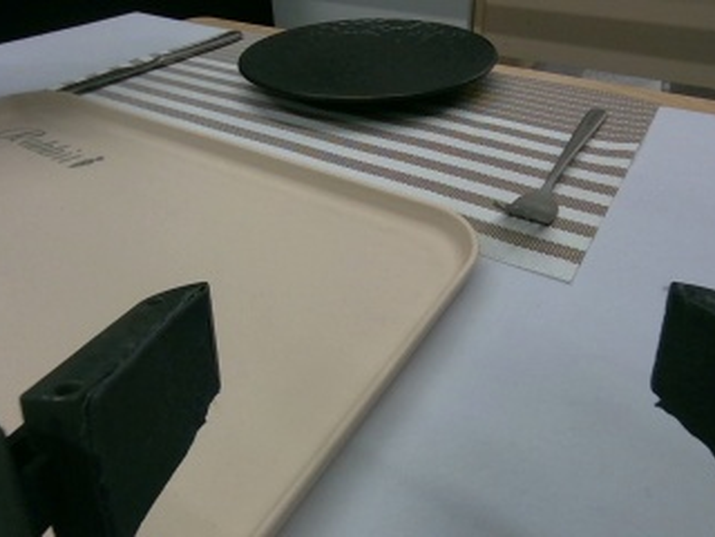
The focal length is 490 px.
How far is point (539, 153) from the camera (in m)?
0.305
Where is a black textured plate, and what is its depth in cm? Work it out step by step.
Position in the image: (365, 61)
Edge pixels: (240, 61), (494, 61)
Size in the image = 494 − 240 = 254 px
Physical size ≈ 20.1 cm
Depth = focal length × physical size ÷ size in the image = 490 × 20.1 ÷ 254 = 38.8 cm
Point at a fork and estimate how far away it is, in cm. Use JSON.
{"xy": [535, 206], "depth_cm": 25.1}
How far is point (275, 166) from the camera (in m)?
0.278
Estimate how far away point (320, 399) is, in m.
0.166
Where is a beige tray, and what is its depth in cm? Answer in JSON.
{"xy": [334, 262], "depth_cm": 22.0}
